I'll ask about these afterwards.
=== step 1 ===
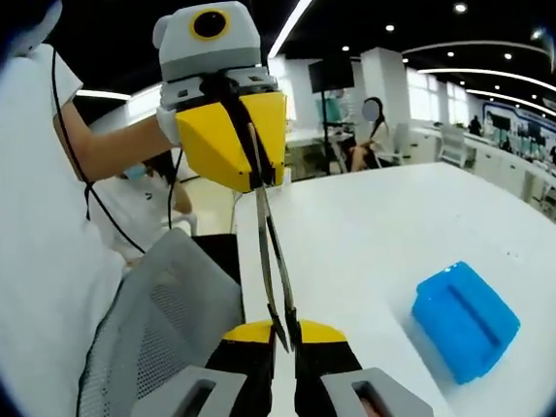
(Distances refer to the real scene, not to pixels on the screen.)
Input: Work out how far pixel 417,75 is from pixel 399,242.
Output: 5.80 meters
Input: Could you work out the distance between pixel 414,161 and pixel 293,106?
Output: 2.72 meters
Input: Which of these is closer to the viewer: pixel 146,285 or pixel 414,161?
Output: pixel 146,285
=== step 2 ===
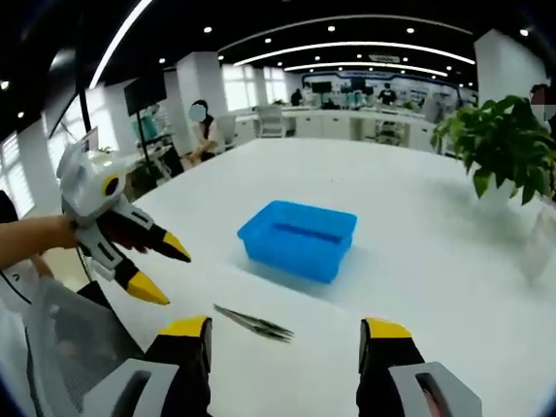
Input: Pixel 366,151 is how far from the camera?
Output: 0.82 meters
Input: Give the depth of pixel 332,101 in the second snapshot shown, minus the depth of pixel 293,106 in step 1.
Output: 0.76 meters
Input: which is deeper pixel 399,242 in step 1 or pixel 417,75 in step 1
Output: pixel 417,75 in step 1
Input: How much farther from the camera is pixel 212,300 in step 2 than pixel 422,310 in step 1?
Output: 0.07 meters
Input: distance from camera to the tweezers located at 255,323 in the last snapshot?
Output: 0.24 meters
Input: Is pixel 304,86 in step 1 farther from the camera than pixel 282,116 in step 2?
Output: yep
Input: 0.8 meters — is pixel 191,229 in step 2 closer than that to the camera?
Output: yep
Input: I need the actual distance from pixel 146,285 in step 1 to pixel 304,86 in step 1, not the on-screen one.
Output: 4.75 meters
